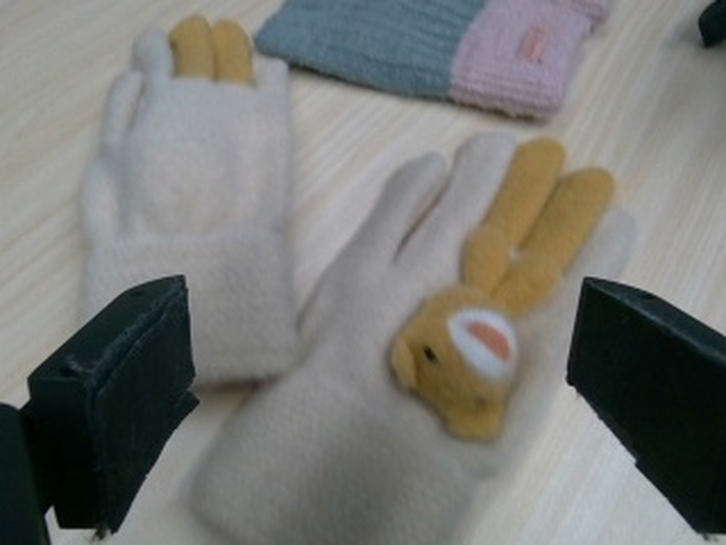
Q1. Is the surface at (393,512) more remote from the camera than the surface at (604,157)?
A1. Nope

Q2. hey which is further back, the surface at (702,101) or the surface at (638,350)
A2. surface at (702,101)

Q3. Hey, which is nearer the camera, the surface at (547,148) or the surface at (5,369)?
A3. surface at (5,369)

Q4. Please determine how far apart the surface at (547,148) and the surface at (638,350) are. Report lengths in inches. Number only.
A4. 6.3

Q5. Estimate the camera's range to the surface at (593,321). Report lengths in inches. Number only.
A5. 3.5

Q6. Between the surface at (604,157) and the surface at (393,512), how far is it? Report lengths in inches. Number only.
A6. 7.4

